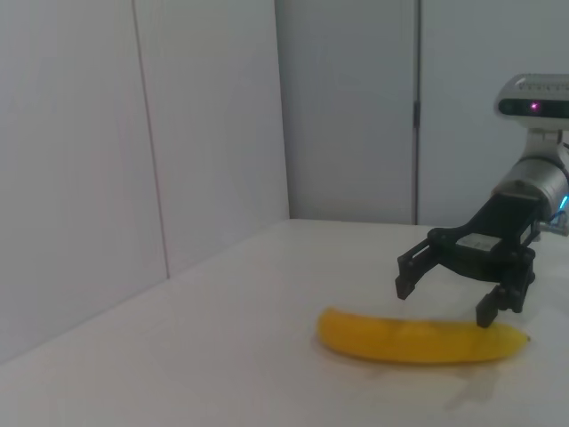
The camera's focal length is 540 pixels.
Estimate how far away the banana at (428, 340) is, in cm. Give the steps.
True size ≈ 18.1 cm
Edge pixels: (318, 331), (520, 349)
Size in the image = √((520 − 318)² + (349 − 331)²) = 203 px
Distance from the camera = focal length × true size / size in the image = 540 × 18.1 / 203 = 48.1 cm
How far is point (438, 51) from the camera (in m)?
0.881
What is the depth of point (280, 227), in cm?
100.3
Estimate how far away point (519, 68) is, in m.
0.831
